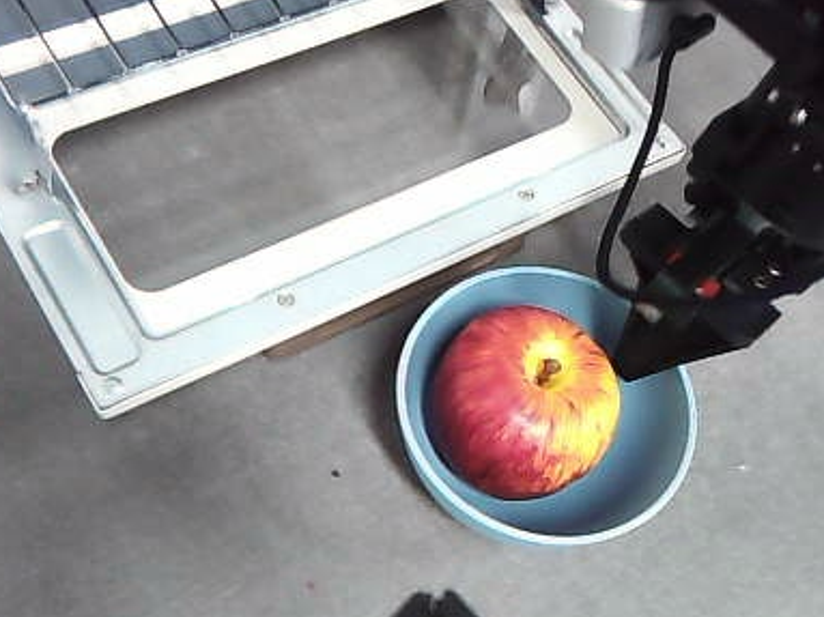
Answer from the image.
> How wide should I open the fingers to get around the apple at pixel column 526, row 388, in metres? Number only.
0.072
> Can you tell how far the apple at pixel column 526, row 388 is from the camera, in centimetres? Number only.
36.6
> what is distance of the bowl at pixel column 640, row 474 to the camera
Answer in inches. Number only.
15.4
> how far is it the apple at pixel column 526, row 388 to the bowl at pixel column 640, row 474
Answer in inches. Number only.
2.5
